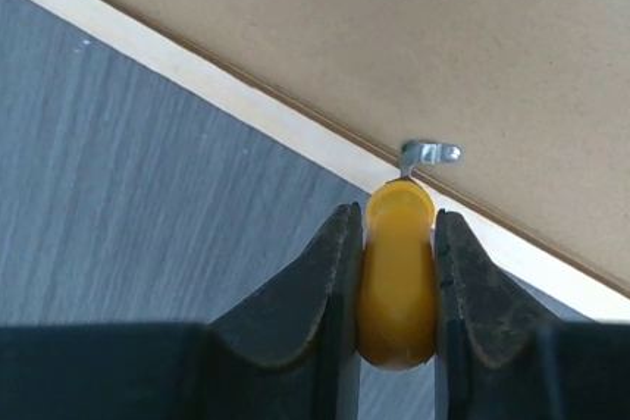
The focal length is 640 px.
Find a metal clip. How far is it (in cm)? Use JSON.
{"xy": [431, 151], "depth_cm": 23.9}
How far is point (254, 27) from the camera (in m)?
0.242
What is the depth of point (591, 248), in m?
0.239
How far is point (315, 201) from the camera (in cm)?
26.8
